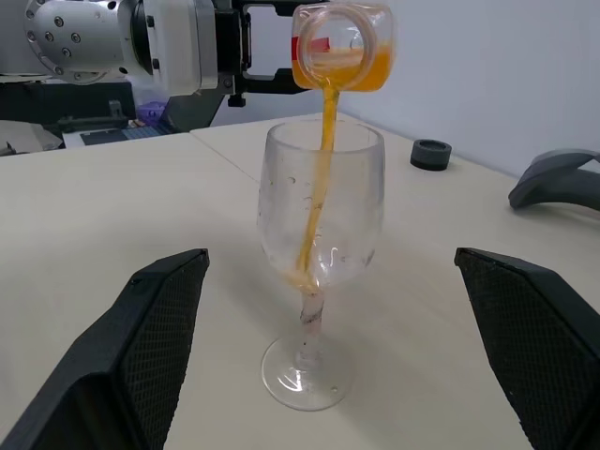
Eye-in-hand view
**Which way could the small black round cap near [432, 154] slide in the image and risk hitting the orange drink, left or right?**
left

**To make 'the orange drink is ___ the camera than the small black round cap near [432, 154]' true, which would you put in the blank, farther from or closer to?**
closer to

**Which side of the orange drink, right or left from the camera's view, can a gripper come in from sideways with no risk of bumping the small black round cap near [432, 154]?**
left

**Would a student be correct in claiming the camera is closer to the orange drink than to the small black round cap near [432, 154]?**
yes

